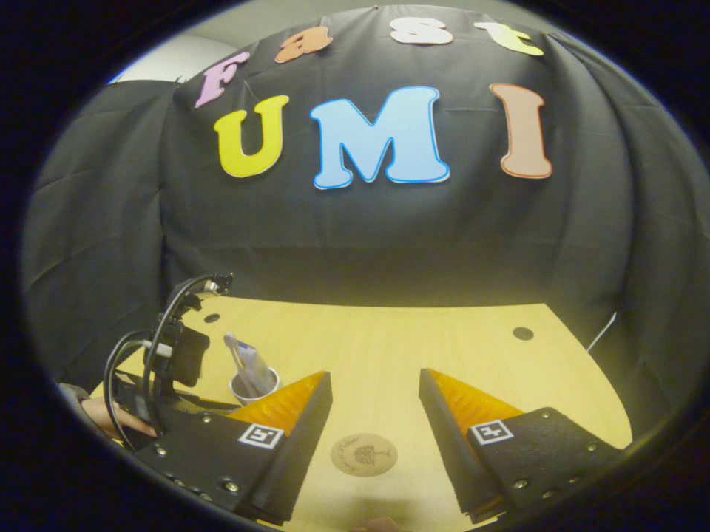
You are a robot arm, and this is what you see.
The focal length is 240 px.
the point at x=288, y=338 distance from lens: 54.6 cm
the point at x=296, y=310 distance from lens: 68.7 cm
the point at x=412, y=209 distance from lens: 56.7 cm
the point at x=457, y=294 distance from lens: 61.4 cm
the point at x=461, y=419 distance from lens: 7.5 cm
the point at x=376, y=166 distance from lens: 56.1 cm
